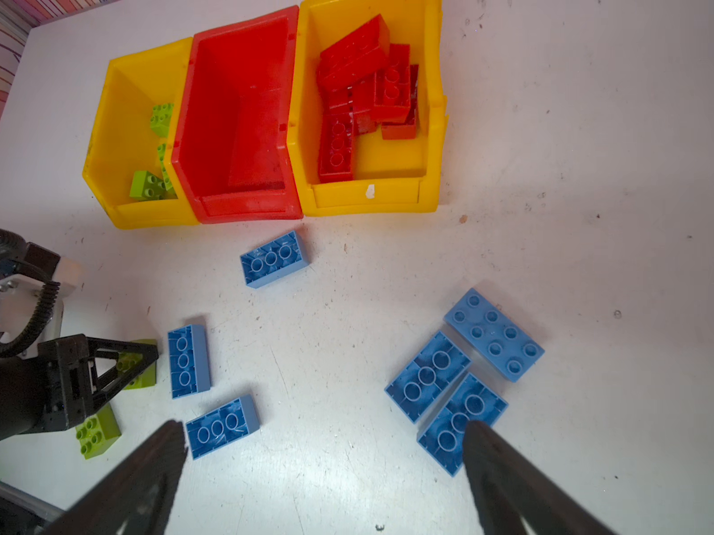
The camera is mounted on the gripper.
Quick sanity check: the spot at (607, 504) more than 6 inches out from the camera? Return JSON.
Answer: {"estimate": true}
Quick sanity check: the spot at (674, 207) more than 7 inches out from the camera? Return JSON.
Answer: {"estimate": true}
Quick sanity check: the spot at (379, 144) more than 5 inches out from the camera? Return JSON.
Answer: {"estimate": true}
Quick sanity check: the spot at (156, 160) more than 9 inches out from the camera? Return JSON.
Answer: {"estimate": true}
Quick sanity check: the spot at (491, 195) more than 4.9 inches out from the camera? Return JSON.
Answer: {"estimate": true}
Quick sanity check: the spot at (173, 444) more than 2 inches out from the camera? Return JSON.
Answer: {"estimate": true}
